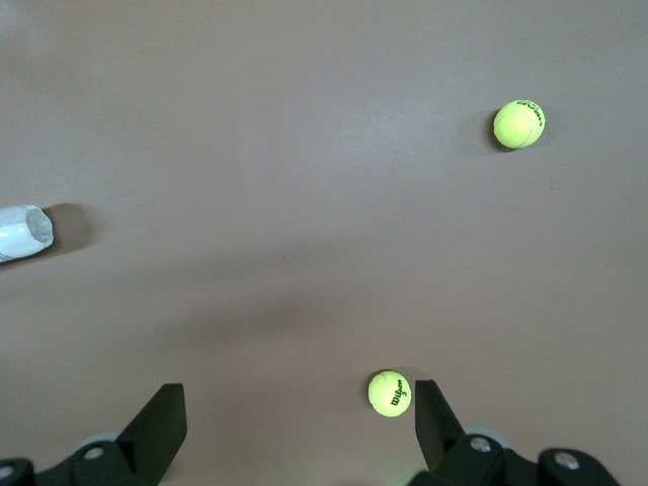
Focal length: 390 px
Q: For this image, determine the depth of the surface at (4,348). Tell me briefly.
A: About 664 millimetres from the camera.
Q: what is distance of the surface at (606,463) to the camera
Tell me briefly.
A: Depth: 676 millimetres.
Q: In the actual world, the surface at (203,139) is how far from the surface at (400,102)? Tell me briefly.
A: About 308 millimetres apart.
Q: Looking at this photo, what's the depth of the surface at (226,320)? Answer in a sentence.
A: I'd say 651 millimetres.
Q: Is the gap between the camera and the surface at (578,120) smaller than 400 millimetres? Return a boolean.
A: false
Q: What's the depth of the surface at (203,139) in this frame? Tell me briefly.
A: Roughly 606 millimetres from the viewpoint.
